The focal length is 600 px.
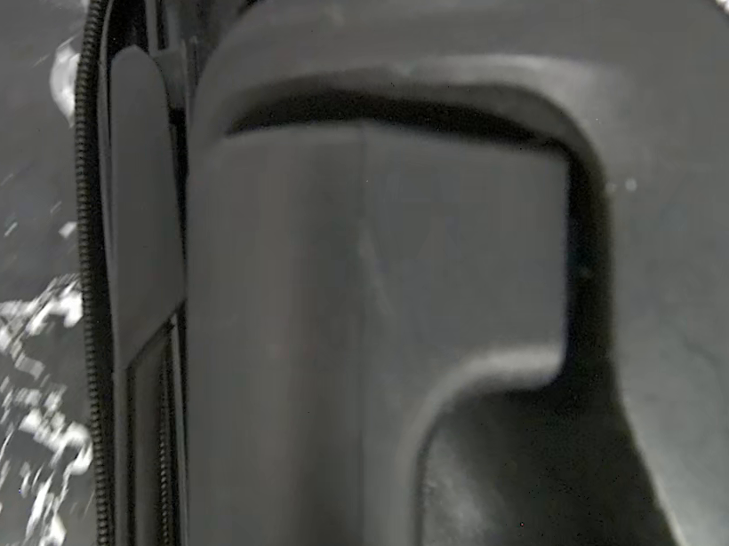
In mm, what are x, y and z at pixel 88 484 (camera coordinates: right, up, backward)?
(-114, -81, -232)

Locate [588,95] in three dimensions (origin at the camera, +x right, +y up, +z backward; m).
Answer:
(0.024, 0.018, -0.068)

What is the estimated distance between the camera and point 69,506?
229 millimetres

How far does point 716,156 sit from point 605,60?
0.017 metres

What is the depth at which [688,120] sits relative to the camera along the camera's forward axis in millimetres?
72

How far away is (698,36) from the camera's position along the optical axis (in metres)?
0.071

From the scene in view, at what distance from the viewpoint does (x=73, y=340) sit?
0.767ft

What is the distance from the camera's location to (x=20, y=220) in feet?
0.756

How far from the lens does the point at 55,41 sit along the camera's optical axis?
24.1 centimetres

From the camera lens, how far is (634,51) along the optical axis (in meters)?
0.069

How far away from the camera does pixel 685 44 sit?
71 mm

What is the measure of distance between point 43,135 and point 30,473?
13.0 centimetres
